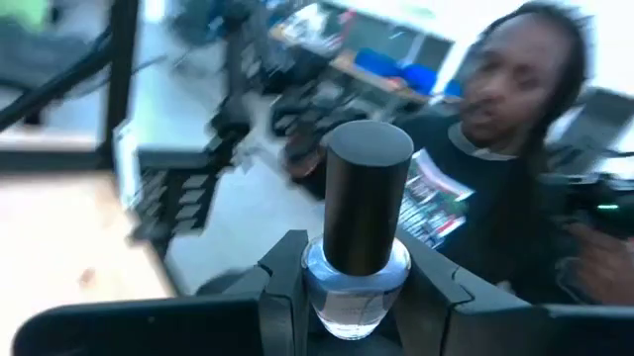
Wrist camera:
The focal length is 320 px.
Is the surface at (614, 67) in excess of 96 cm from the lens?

yes

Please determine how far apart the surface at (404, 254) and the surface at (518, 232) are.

about 59.7 cm

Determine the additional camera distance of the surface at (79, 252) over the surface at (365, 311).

about 34.5 cm

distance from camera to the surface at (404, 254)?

about 8.3 cm

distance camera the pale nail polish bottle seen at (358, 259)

about 7.5 cm

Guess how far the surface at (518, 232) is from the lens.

about 57.1 cm

